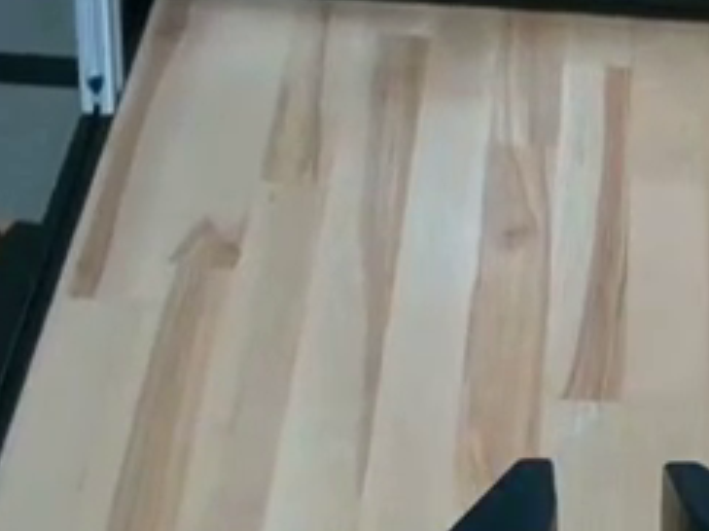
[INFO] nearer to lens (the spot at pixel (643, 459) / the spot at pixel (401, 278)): spot at pixel (643, 459)
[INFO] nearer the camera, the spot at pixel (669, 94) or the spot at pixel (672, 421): spot at pixel (672, 421)
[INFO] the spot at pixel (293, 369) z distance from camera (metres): 0.524
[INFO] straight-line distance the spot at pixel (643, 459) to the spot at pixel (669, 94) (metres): 0.248
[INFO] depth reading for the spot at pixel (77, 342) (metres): 0.551
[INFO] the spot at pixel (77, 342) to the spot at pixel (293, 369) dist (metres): 0.119
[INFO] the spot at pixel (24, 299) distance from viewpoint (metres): 0.568
